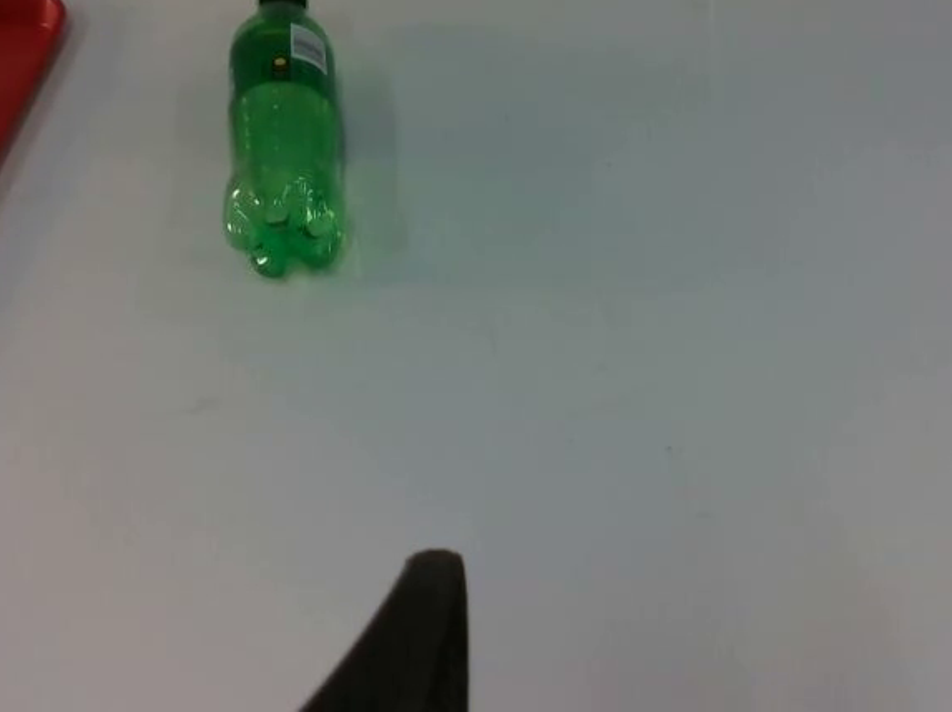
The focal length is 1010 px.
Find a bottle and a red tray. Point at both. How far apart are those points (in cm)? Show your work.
Bottle: at (284, 206), depth ≈ 51.4 cm
Red tray: at (22, 15), depth ≈ 69.9 cm
Difference across the image ≈ 26.8 cm
Depth difference = 69.9 − 51.4 = 18.5 cm
Distance = √(difference across the image² + depth difference²) = √(26.8² + 18.5²) = 32.6 cm
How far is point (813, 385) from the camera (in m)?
0.489
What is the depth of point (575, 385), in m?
0.493
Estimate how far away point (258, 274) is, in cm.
55.0
